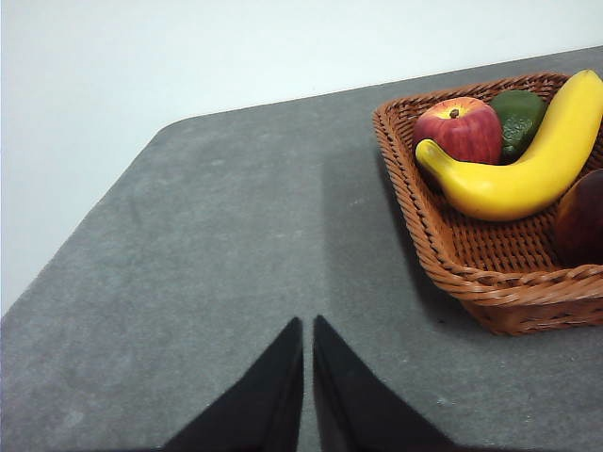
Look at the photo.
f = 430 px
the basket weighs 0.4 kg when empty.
<question>How far off is the red apple seen at [459, 128] from whoever took this picture? Answer in cm.</question>
<answer>32.4 cm</answer>
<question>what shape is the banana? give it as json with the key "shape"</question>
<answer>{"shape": "long and curved"}</answer>
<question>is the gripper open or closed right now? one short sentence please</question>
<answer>it looks almost closed, with just a narrow gap between the fingertips.</answer>
<question>Is the camera closer to the yellow banana seen at [528, 160] than to the basket seen at [419, 212]?</question>
<answer>No</answer>
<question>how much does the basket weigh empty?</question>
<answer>0.4 kg</answer>
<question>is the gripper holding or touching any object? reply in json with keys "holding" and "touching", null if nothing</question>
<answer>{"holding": null, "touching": null}</answer>
